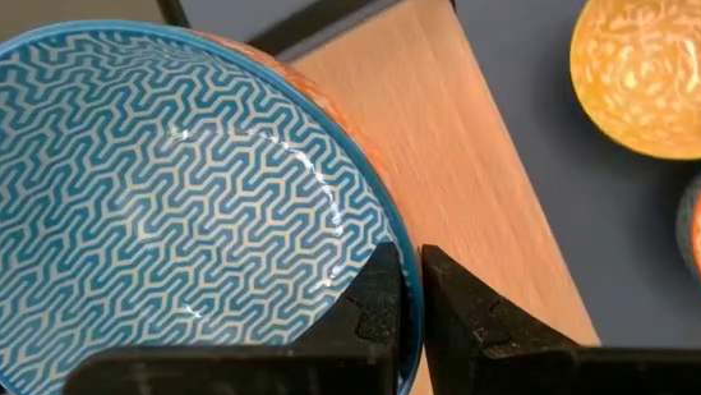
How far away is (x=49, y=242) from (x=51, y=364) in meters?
0.041

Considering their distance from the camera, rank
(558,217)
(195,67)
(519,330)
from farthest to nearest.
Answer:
(558,217)
(195,67)
(519,330)

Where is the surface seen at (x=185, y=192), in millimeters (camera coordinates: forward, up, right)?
(141, 2, -55)

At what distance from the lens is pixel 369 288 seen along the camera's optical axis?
78mm

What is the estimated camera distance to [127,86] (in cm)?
12.2

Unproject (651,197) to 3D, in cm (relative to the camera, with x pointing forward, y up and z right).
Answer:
(27.8, 0.0, 21.3)

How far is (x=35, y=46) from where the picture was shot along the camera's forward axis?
4.09 inches

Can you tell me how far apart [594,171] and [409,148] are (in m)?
0.187

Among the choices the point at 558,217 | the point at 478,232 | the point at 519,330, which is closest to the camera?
the point at 519,330

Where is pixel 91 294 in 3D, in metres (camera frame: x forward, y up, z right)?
(0.145, -0.033, -0.089)

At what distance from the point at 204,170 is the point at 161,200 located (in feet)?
0.064

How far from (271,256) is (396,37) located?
10.8 cm

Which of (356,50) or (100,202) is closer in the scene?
(100,202)

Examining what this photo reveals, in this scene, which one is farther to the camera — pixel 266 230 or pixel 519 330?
pixel 266 230

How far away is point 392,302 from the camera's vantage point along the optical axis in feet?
0.236

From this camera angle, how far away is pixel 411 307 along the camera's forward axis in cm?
9.2

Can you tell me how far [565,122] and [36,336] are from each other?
32.0cm

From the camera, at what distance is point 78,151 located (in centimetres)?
13.2

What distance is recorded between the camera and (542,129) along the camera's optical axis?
30.1 cm

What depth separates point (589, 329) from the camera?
16.8 cm

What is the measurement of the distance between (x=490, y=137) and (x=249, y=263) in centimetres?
10.8

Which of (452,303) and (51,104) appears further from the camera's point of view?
(51,104)

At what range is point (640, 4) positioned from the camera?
0.836 feet
